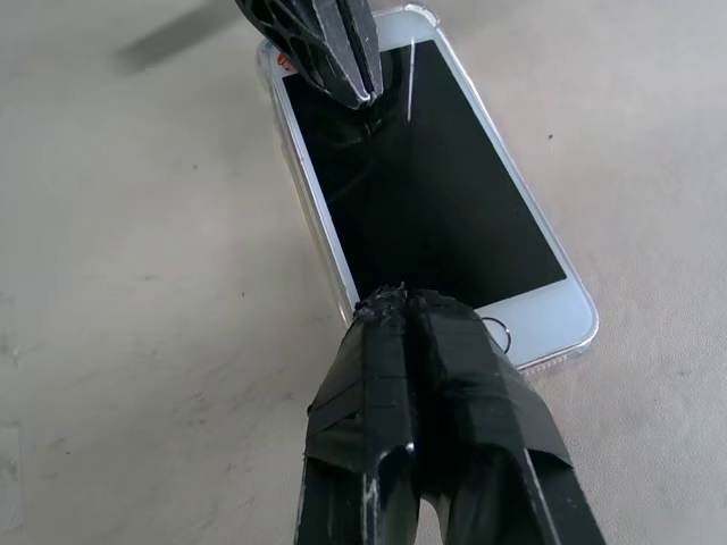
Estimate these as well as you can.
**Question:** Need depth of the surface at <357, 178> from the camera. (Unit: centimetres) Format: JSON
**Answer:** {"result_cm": 12.3}

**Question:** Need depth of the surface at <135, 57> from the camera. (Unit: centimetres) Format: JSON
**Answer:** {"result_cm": 14.1}

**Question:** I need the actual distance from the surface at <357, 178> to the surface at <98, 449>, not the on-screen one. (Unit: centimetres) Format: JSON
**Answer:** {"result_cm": 9.2}

